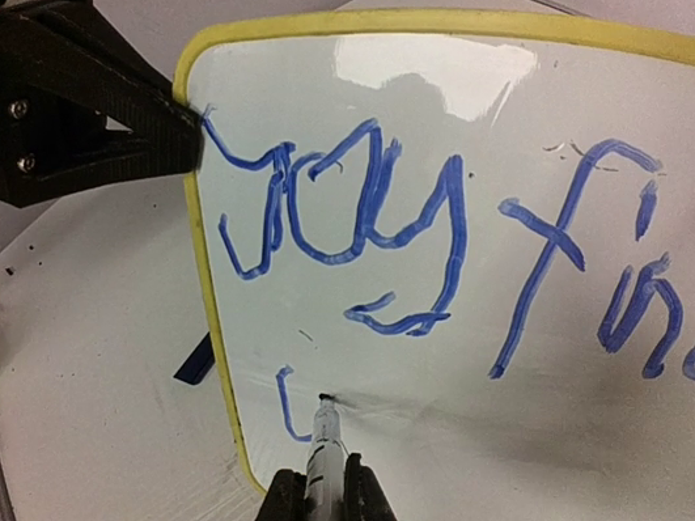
### depth from camera for the spot at pixel column 511, row 123
Roughly 9.0 cm

### Determine the distance from the spot at pixel column 628, row 135 to the spot at pixel column 511, row 123.
Roughly 2.6 cm

### What's the camera's distance to the spot at pixel column 628, row 135?
Roughly 7.9 cm

